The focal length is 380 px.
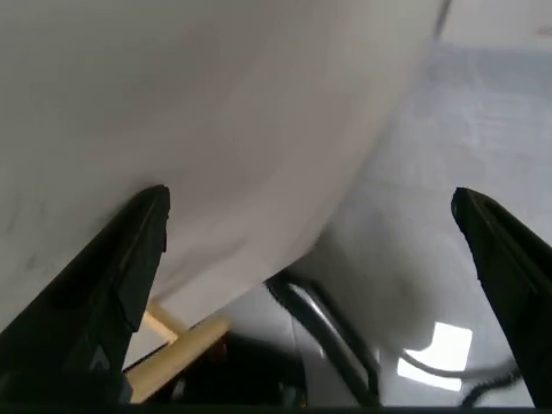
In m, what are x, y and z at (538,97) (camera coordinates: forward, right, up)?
(0.622, 0.450, 0.188)

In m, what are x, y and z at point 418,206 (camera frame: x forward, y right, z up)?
(0.700, 0.269, 0.001)

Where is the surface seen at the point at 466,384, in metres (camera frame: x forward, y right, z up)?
(0.704, 0.366, -0.342)

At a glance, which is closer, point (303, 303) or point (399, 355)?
point (303, 303)

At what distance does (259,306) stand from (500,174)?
1.602 feet

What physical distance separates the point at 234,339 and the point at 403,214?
0.385 m

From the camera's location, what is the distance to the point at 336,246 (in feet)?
2.451

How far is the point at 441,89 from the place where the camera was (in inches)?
26.01

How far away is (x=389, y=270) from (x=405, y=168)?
0.201 meters

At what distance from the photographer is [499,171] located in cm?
65.8

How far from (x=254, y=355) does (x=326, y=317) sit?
0.419 ft

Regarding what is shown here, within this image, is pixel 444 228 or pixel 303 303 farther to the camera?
pixel 444 228

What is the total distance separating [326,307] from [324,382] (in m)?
0.102

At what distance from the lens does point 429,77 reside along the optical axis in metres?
0.665

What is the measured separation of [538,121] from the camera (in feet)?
2.055

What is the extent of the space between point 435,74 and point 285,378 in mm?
572

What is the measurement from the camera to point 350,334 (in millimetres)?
533

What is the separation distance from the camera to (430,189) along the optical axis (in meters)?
0.693

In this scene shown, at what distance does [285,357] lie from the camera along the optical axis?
1.756ft

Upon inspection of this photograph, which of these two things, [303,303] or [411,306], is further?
[411,306]

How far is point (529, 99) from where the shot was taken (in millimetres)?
626
